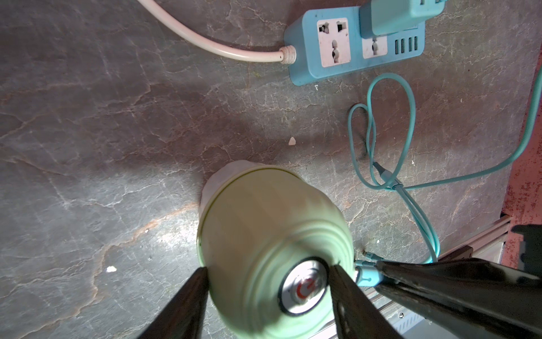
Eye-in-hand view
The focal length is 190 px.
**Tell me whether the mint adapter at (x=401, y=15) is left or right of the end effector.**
right

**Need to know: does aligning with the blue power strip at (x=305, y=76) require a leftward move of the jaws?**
nope

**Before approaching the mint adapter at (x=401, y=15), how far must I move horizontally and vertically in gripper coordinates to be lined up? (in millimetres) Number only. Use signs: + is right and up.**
(99, 120)

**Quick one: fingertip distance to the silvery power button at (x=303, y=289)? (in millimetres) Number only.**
17

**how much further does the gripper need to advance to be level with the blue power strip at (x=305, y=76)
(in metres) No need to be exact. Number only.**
0.12

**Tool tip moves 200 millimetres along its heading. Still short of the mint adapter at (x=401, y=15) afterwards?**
nope

